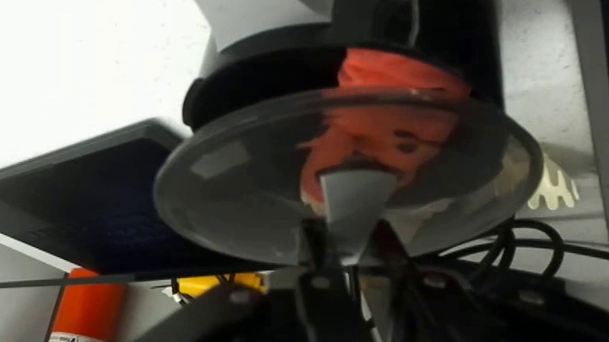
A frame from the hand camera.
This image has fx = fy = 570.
Input: How much more remote from the camera is point (531,69) than point (417,100)? Give it in inches. Digits only.
Output: 6.3
Input: Range to point (127,257)? Give it in inches. Digits only.
Output: 25.0
Input: Is distance camera to point (89,240) smaller than 10 inches?
Output: No.
Input: the depth at point (585,51)? Give it in inches. Digits only.
Output: 10.5
Input: am i right that point (205,199) is further from camera than point (109,92)
Output: No.
